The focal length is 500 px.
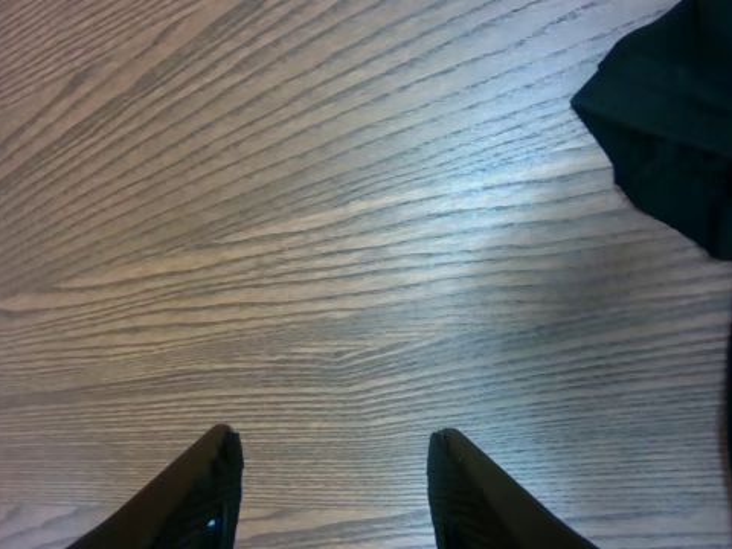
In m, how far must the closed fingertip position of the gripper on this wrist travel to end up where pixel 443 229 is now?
0.154

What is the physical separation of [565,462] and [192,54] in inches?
10.88

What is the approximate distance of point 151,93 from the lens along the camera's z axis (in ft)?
0.889

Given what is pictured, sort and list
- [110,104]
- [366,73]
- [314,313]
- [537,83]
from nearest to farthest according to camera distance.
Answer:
1. [537,83]
2. [366,73]
3. [314,313]
4. [110,104]

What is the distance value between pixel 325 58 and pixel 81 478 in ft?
1.101

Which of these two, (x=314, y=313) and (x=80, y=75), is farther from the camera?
(x=80, y=75)

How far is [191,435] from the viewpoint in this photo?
1.000 ft

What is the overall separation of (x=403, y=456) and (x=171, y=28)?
260 mm

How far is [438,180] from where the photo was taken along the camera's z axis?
0.751 ft

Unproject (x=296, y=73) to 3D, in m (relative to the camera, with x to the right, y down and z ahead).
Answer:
(-0.034, -0.099, 0.242)

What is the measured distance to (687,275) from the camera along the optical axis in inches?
8.03

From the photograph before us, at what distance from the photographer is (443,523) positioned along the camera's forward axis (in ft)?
0.286

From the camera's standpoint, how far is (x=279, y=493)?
290 mm

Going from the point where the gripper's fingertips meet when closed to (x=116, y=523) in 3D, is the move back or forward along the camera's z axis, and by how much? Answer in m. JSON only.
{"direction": "back", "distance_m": 0.038}

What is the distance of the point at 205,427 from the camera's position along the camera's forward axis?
30.0cm

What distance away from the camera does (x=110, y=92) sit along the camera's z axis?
0.280m

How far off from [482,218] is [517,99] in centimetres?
5.2

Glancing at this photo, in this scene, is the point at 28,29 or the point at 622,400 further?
the point at 28,29

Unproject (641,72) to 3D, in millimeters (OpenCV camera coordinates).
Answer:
(98, -72, 182)

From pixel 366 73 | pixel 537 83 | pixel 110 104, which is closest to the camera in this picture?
pixel 537 83

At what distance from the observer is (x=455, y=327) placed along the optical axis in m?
0.238

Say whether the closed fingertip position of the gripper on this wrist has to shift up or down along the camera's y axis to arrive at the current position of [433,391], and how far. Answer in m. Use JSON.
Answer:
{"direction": "down", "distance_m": 0.023}

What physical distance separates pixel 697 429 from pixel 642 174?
0.108 metres

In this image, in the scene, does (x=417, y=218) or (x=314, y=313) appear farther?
(x=314, y=313)

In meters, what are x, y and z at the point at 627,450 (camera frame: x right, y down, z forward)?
(0.114, 0.077, 0.223)

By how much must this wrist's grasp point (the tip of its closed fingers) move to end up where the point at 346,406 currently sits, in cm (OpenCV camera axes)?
(-0.4, 3.6, 17.0)

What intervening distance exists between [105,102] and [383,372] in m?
0.225
